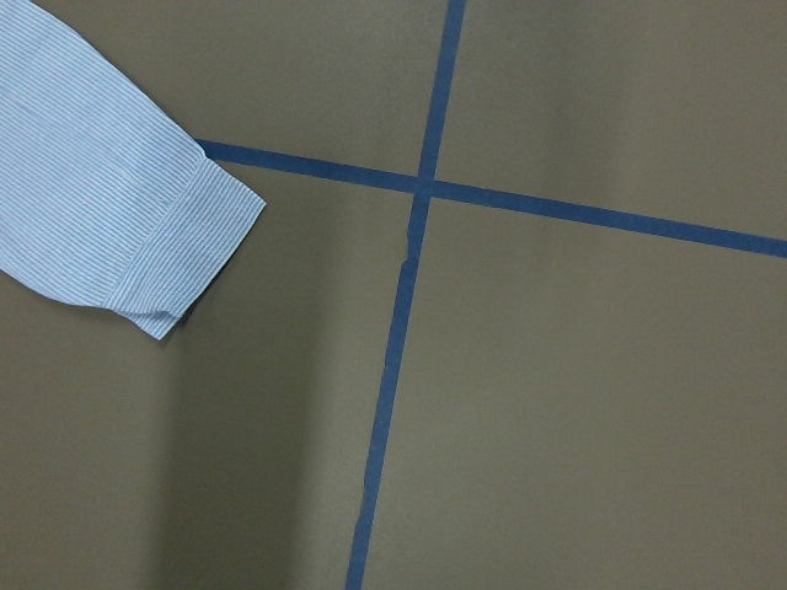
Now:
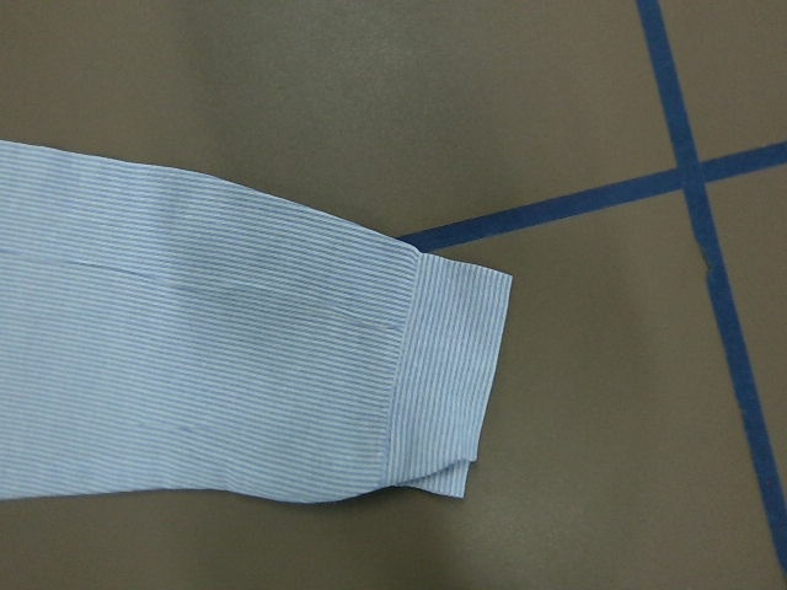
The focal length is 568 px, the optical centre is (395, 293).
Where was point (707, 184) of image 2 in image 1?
[432, 198]
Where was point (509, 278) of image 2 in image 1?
[263, 203]
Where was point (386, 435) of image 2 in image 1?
[122, 274]
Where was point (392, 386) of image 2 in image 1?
[142, 242]
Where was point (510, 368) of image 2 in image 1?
[238, 268]
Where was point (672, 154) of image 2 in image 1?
[417, 165]
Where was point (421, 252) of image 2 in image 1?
[206, 156]
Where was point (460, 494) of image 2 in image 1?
[158, 337]
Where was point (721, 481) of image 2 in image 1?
[350, 409]
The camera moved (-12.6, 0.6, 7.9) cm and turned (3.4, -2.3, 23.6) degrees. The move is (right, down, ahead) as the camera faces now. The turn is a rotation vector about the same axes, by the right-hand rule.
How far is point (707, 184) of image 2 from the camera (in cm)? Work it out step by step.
In image 1: (432, 198)
Lens distortion: small
Without the rotation = (432, 198) rotated by (-3.4, 2.3, -23.6) degrees = (420, 220)
Shift in x = 420 − 707 = -287 px
Pixels from centre = 420 − 395 = 25 px
Depth = (focal length × move right − pixels from centre × move ahead) / shift = (568 × (-12.6) − 25 × 7.9) / (-287) = (-7156.8 − 197.5) / (-287) = -7354.3 / (-287) = 25.6 cm
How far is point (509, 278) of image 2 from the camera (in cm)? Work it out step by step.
In image 1: (263, 203)
Lens distortion: small
Without the rotation = (263, 203) rotated by (-3.4, 2.3, -23.6) degrees = (269, 292)
Shift in x = 269 − 509 = -240 px
Pixels from centre = 269 − 395 = -126 px
Depth = (focal length × move right − pixels from centre × move ahead) / shift = (568 × (-12.6) − (-126) × 7.9) / (-240) = (-7156.8 − (-995.4)) / (-240) = -6161.4 / (-240) = 25.7 cm
